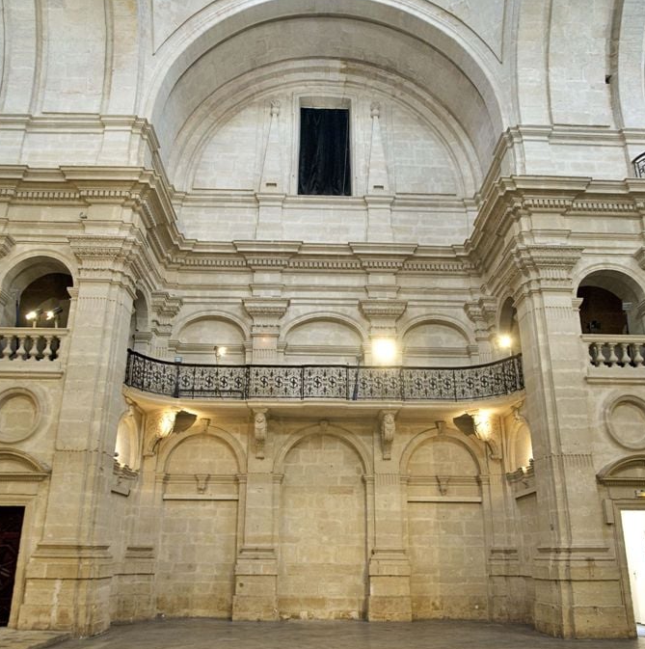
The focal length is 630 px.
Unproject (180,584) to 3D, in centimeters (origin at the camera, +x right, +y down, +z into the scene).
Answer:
(-320, 588, 1414)

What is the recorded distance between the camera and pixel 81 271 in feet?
42.5

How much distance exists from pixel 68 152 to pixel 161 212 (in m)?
2.41

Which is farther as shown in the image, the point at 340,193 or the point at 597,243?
the point at 340,193

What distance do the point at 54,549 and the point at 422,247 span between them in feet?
35.9

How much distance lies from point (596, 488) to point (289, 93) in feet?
44.7

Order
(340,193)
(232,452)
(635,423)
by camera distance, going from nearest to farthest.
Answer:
(635,423) → (232,452) → (340,193)

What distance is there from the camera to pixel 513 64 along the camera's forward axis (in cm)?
1517

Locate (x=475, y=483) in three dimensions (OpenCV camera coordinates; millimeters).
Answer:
(3672, 3811, 14992)

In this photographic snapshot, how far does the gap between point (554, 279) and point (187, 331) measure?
897 centimetres

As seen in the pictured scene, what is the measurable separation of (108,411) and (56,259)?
357 cm

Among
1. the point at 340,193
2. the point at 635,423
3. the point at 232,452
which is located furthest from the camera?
the point at 340,193

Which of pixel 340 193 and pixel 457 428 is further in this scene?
pixel 340 193

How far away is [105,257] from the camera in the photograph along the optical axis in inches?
513

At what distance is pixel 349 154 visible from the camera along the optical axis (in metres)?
18.3

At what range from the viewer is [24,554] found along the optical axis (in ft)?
37.2

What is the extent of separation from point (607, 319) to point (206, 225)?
1058cm

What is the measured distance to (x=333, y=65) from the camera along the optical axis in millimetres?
18648

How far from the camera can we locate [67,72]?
593 inches

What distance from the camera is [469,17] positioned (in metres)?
15.9

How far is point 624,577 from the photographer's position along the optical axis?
11.2 metres

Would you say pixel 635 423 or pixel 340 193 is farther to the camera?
pixel 340 193

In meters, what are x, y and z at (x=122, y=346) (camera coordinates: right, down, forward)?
(-4.15, 0.46, 13.10)
